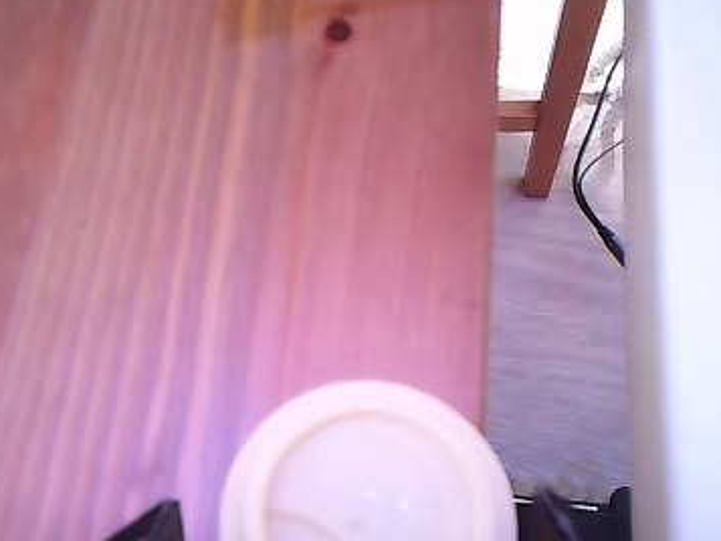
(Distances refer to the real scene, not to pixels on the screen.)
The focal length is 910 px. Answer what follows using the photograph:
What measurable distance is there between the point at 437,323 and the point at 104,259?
62 mm

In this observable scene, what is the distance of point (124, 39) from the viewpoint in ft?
0.62

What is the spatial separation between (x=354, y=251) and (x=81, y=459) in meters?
0.06

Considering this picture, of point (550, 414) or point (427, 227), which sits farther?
point (550, 414)

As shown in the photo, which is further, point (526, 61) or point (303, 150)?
point (526, 61)

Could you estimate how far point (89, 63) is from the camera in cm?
18.5

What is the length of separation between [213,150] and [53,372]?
5.3 centimetres

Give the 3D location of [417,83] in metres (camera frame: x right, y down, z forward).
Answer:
(0.011, -0.038, 0.187)

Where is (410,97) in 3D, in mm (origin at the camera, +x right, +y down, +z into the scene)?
(10, -35, 186)

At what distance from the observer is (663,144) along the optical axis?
174 millimetres

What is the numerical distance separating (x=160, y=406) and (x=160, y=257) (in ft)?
0.10

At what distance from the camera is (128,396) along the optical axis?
0.15m

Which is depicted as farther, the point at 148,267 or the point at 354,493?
the point at 148,267

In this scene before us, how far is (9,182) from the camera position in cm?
17.2

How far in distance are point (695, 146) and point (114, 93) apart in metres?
0.11

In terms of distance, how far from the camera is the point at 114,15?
191 millimetres

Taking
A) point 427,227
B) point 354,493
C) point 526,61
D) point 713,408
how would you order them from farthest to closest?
point 526,61 → point 427,227 → point 713,408 → point 354,493

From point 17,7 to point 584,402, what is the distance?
78.6 cm

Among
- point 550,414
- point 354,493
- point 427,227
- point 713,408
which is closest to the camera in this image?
point 354,493

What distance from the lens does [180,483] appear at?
0.15 m

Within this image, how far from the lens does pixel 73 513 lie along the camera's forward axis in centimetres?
14.5

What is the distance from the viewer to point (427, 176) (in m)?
0.18

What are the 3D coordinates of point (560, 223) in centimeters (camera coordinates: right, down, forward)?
(21.3, -5.0, 99.0)
